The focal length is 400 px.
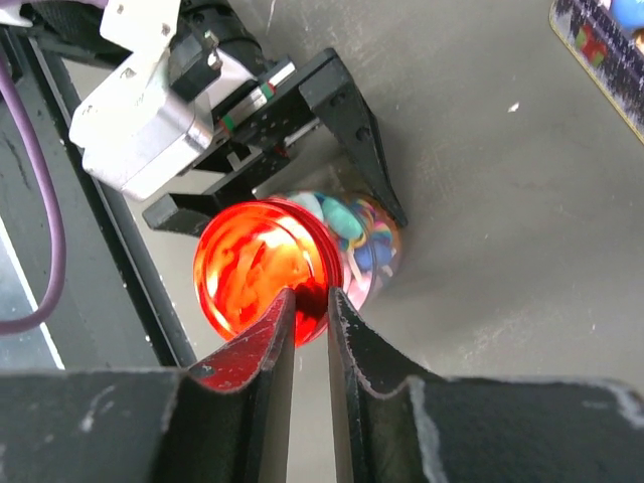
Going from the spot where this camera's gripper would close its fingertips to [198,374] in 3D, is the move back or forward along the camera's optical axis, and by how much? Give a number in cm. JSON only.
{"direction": "back", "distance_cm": 7.5}

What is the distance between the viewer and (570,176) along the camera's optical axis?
0.747 ft

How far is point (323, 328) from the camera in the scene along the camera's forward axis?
151 mm

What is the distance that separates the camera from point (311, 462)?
310 millimetres

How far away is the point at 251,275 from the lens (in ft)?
0.517

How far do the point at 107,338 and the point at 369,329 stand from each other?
1.142ft

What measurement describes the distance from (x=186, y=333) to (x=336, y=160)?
19.6cm

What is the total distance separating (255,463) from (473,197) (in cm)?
22.3

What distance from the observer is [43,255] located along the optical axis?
0.389 metres

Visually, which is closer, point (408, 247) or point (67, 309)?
point (408, 247)

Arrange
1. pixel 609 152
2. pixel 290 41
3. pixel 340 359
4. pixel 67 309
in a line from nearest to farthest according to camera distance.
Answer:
1. pixel 340 359
2. pixel 609 152
3. pixel 290 41
4. pixel 67 309

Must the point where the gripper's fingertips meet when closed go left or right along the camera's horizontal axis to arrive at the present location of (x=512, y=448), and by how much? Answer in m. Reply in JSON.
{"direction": "right", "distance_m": 0.018}

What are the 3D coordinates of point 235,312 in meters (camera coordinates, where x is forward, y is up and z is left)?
(0.160, -0.027, 0.035)

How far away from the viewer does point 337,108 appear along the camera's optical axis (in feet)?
0.595

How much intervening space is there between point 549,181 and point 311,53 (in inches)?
7.01

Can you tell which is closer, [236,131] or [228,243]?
[228,243]

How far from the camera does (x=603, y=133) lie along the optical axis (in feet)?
0.722

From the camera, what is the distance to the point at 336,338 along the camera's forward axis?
10.1cm

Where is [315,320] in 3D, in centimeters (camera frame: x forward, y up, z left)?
(14.7, -2.8, 0.2)

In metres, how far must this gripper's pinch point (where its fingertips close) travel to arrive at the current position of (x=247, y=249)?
0.033

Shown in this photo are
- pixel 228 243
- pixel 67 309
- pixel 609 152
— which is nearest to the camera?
pixel 228 243

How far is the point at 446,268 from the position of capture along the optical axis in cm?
25.8

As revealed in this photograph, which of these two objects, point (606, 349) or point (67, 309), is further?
point (67, 309)

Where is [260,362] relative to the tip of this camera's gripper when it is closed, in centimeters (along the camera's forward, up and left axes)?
(-6.7, -0.4, 0.9)

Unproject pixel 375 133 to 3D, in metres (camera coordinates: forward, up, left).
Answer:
(0.234, 0.066, -0.032)

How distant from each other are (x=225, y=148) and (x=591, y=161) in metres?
0.209

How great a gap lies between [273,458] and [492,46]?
0.828ft
